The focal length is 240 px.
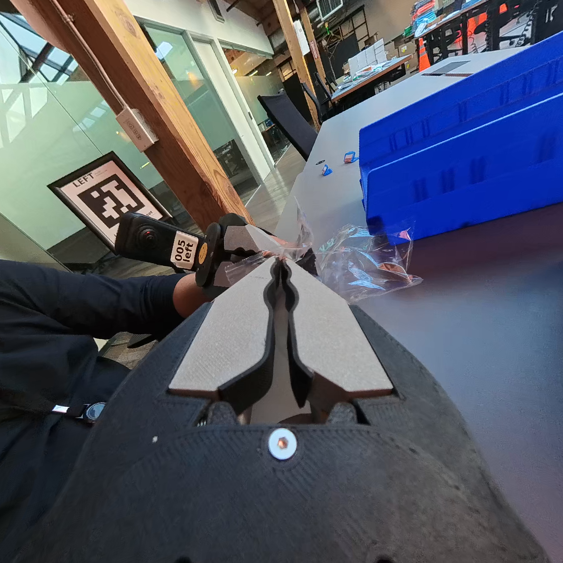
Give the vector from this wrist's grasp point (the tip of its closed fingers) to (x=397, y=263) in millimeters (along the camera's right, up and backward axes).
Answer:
(119, 4, -88)

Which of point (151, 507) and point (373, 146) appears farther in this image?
point (373, 146)

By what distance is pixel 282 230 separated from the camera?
0.487 metres

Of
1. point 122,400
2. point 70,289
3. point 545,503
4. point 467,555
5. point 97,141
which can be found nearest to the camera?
point 467,555

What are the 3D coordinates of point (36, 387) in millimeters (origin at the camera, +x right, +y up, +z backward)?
(-312, -136, -302)

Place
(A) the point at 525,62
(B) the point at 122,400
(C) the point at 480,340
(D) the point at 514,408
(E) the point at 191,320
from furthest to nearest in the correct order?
(A) the point at 525,62, (C) the point at 480,340, (D) the point at 514,408, (E) the point at 191,320, (B) the point at 122,400

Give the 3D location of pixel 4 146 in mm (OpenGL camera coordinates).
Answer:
(-1741, 849, -1485)

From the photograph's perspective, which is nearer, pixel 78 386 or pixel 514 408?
pixel 514 408

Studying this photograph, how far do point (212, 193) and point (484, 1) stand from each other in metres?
4.446

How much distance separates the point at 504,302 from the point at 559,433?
93 mm

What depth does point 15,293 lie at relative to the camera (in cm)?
35.6

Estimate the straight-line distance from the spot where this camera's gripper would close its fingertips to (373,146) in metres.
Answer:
0.350

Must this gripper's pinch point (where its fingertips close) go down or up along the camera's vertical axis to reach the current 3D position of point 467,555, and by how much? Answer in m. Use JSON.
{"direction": "down", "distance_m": 0.057}

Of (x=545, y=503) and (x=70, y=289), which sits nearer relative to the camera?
(x=545, y=503)

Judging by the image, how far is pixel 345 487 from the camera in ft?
0.144

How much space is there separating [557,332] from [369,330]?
16.7cm

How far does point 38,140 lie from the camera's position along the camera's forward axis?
5.404 feet

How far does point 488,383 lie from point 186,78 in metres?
4.676

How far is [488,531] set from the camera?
0.039 meters

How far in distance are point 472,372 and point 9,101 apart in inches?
105.70

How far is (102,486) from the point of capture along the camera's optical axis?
0.153 ft

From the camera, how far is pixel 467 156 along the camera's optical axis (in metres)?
0.209

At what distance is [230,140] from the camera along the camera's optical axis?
4.173 m

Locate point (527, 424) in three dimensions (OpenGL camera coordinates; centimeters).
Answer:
(13.6, -7.9, -13.0)

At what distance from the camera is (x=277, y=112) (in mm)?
1049

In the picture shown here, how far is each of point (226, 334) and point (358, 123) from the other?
49.01 inches

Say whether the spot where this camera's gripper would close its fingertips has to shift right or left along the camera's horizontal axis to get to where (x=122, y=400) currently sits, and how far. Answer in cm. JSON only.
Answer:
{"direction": "left", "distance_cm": 4.1}
